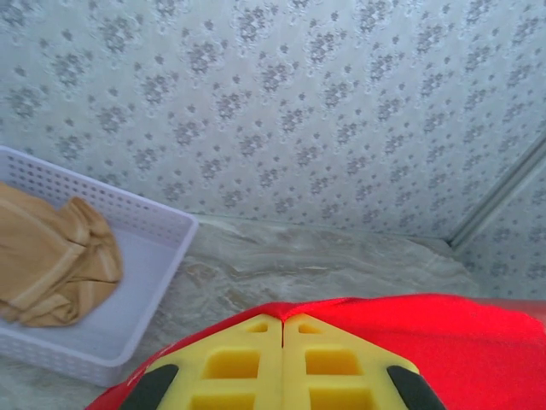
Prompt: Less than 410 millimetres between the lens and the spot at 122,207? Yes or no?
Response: no

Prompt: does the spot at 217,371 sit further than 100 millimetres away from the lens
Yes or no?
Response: no

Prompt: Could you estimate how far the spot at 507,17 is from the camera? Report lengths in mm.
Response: Roughly 554 millimetres.

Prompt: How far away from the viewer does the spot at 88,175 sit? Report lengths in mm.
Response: About 579 millimetres.

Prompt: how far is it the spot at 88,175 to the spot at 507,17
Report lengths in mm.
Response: About 761 millimetres apart.

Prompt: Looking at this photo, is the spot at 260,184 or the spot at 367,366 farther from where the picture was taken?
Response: My answer is the spot at 260,184.

